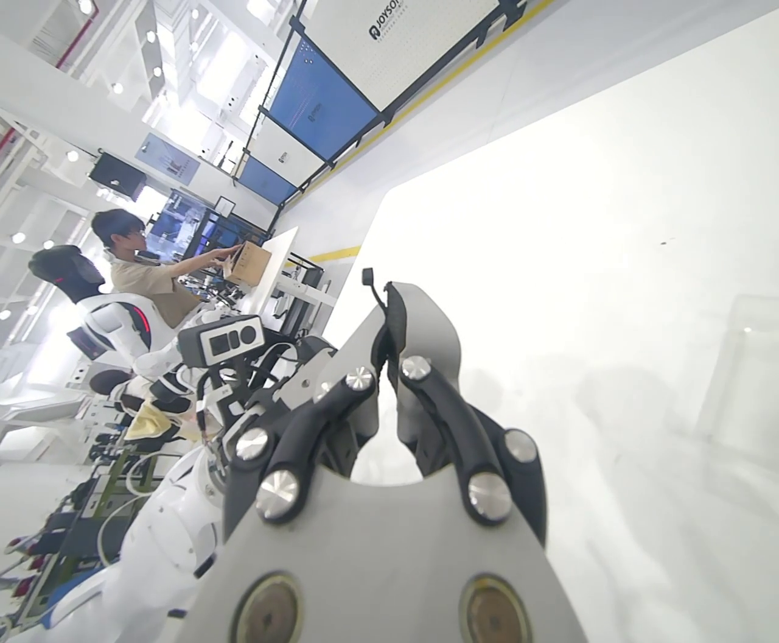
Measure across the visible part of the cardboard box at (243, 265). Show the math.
Real size: about 26.2 cm
Opposite edges: (236, 283), (254, 244)
Size in pixels = sqrt((254 - 236)^2 + (283 - 244)^2) = 43 px
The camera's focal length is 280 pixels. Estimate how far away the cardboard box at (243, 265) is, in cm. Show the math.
Distance from the camera = focal length * real size / size in pixels = 280 * 26.2 / 43 = 170.6 cm
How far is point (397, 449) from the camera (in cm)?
35.4
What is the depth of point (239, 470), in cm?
6.3
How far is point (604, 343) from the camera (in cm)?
23.8
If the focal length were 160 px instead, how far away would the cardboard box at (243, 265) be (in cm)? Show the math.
Distance from the camera = focal length * real size / size in pixels = 160 * 26.2 / 43 = 97.5 cm
